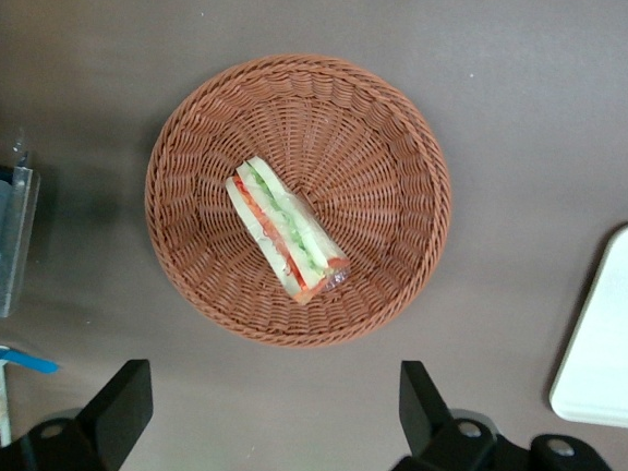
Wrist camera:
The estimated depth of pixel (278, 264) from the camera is 14.3 inches.
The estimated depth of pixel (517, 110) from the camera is 16.6 inches.
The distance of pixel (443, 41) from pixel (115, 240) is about 16.0 inches.
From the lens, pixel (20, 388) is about 21.8 inches away.
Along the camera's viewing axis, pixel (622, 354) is 20.2 inches out.
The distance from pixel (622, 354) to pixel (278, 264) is 17.6 inches.
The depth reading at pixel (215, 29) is 15.8 inches.
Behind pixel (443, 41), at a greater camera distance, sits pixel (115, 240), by 3.0 inches.
